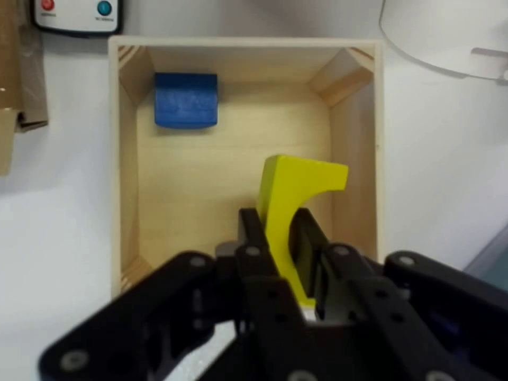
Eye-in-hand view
Would the blue block at (186, 101) make it through a 2 cm-wide passage? Write 1 for yes and 0 for no. 0
Which one is farther, camera-wise: the blue block at (186, 101) or the yellow block at (281, 203)? blue block
